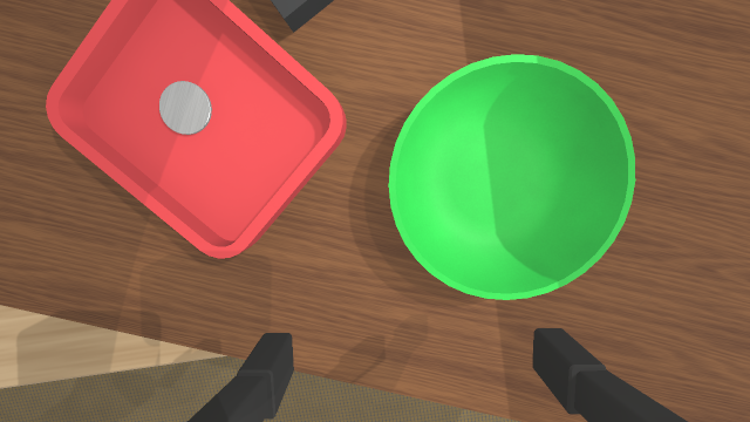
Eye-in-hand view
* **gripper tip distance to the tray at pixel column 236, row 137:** 5.2 inches
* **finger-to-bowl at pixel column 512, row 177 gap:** 4.1 inches
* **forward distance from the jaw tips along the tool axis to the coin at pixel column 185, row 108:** 2.8 inches
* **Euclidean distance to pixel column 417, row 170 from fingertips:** 3.3 inches
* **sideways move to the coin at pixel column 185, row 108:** Left: 4.2 inches
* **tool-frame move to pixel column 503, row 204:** Right: 2.1 inches, up: 1.5 inches, forward: 2.7 inches
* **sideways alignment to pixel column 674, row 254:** Right: 5.7 inches
